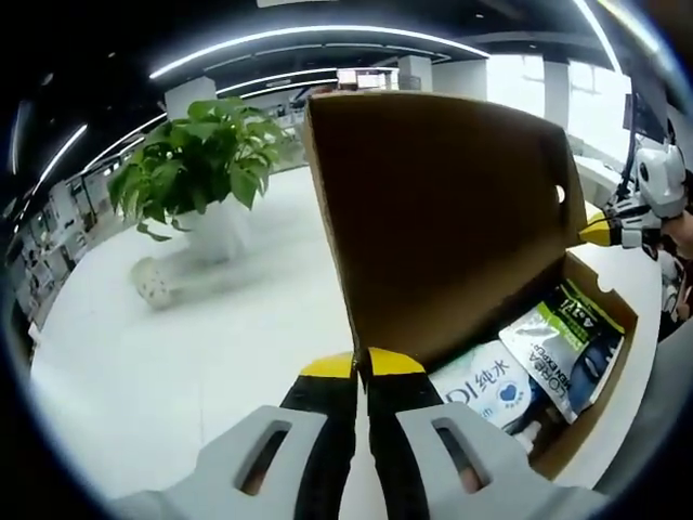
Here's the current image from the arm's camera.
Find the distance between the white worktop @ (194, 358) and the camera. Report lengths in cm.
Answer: 23.1 centimeters or so.
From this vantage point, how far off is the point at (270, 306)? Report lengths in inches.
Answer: 12.1 inches.
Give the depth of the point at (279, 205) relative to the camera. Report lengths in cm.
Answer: Around 59.7 centimeters.
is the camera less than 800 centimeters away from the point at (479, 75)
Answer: yes
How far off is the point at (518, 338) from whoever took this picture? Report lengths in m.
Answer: Depth: 0.160 meters.
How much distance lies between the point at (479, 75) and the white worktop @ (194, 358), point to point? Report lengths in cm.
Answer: Straight line: 647.4 centimeters.
